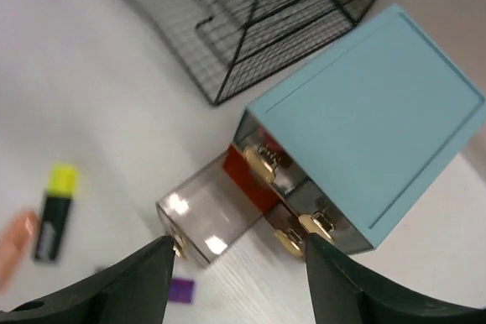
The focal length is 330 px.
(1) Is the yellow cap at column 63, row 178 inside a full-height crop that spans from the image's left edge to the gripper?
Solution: yes
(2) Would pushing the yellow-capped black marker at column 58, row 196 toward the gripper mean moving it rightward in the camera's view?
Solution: yes
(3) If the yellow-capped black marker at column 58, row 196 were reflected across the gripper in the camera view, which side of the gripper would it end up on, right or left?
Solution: right
